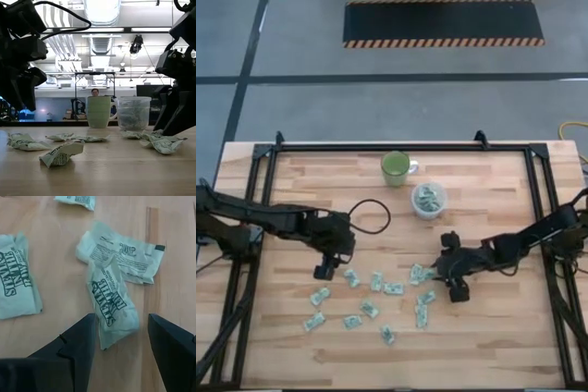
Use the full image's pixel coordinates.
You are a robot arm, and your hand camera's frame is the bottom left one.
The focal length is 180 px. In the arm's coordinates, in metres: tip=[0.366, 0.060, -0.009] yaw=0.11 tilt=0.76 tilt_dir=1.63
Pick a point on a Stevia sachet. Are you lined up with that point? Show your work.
Stevia sachet: at (111, 307)
Where the gripper would land if lowered vertically: (126, 323)
Gap right in the picture ≈ -0.009 m
Gap up in the picture ≈ 0.009 m
Picture right, in the arm's axes = (cos(yaw), sin(yaw)) = (cos(0.11), sin(0.11)) = (0.994, 0.110)
Picture up, in the arm's axes = (-sin(yaw), cos(yaw)) = (-0.110, 0.994)
Move = gap right × picture right + gap up × picture up = -0.009 × (0.994, 0.110) + 0.009 × (-0.110, 0.994) = (-0.010, 0.008) m
Target = tip + move = (0.366, 0.060) + (-0.010, 0.008) = (0.356, 0.068) m
Length of the move = √((-0.010)² + 0.008²) = 0.013 m
Lined up (within 0.02 m)? 0.013 < 0.02, so yes
